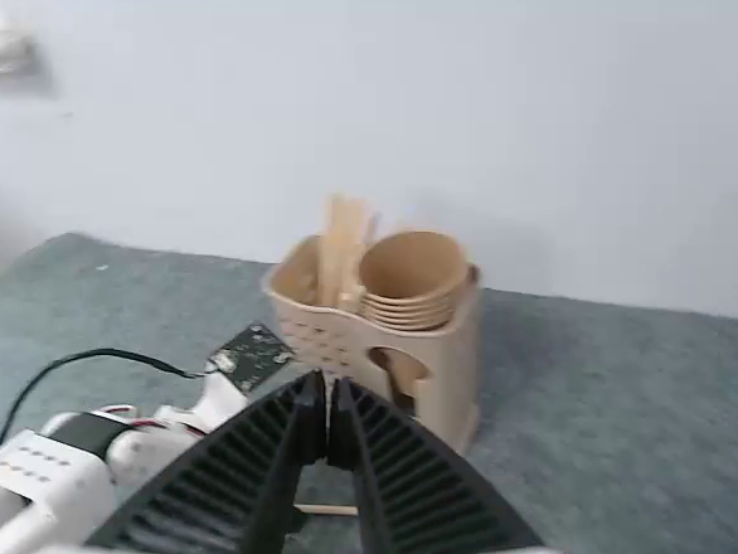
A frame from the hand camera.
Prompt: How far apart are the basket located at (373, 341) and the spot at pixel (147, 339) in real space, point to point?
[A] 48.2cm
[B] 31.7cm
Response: [B] 31.7cm

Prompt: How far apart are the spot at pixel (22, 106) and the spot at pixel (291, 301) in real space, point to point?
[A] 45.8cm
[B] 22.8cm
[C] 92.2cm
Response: [A] 45.8cm

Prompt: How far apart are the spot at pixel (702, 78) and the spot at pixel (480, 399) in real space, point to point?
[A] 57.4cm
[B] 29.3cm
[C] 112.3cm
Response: [B] 29.3cm

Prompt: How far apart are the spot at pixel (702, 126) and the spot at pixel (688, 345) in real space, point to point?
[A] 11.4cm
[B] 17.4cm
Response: [B] 17.4cm

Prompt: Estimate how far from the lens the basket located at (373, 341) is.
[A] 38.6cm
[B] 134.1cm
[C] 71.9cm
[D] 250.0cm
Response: [A] 38.6cm

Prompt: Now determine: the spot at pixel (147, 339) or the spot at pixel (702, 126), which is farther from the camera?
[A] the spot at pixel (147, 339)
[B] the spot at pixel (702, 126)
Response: [A] the spot at pixel (147, 339)

